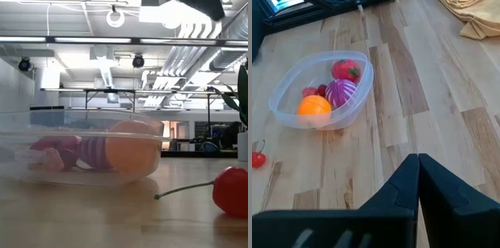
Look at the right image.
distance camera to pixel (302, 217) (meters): 0.037
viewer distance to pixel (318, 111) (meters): 0.360
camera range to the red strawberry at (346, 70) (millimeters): 400
